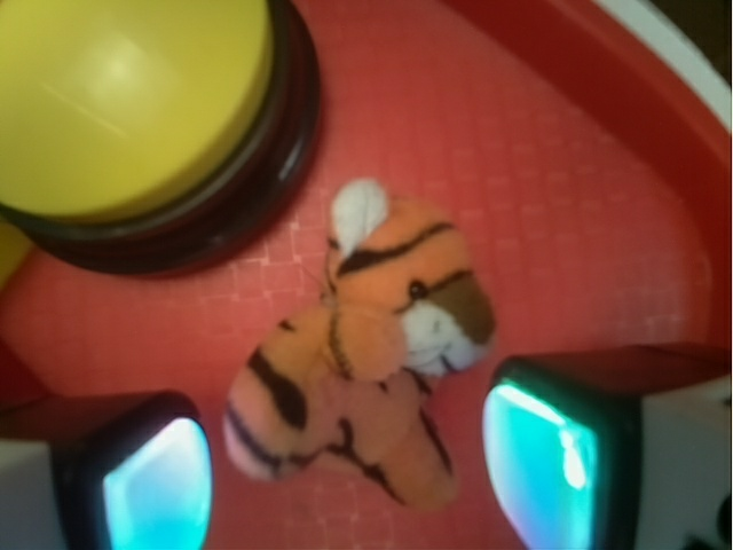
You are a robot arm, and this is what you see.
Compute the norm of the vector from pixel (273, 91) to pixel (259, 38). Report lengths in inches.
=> Roughly 0.4 in
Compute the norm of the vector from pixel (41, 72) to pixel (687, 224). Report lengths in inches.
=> Roughly 6.1 in
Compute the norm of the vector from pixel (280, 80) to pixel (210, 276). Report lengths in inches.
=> Roughly 2.0 in
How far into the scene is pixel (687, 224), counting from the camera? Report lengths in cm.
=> Roughly 9.6 cm
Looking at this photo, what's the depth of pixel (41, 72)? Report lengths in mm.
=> Roughly 63 mm
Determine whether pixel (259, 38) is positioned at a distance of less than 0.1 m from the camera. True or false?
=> True
